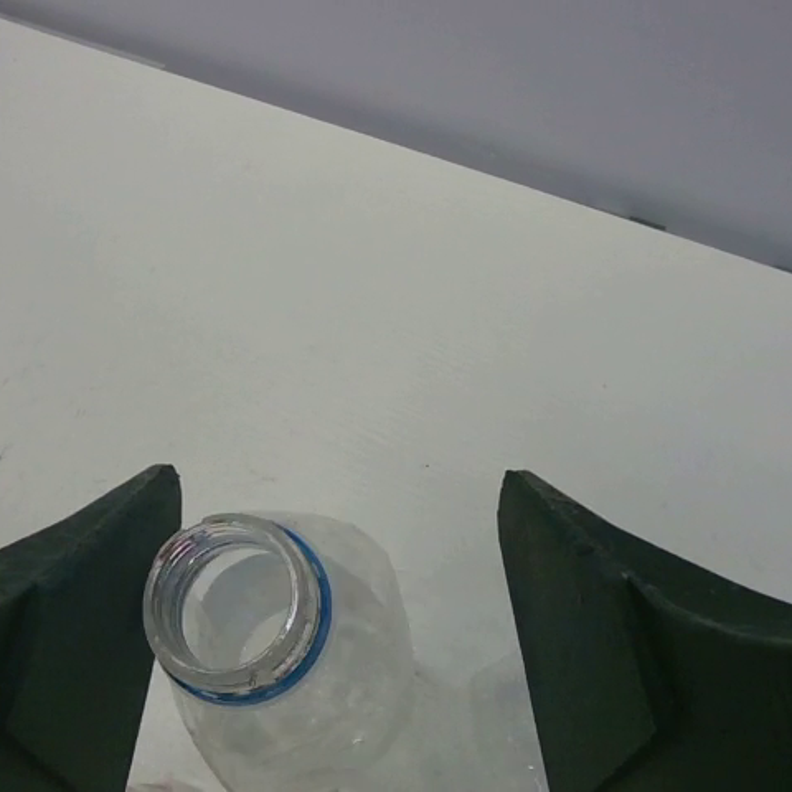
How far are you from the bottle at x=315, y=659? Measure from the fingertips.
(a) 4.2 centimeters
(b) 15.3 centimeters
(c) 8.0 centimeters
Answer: (a)
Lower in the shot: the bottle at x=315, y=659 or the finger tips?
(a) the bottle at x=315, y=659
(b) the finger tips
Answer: (a)
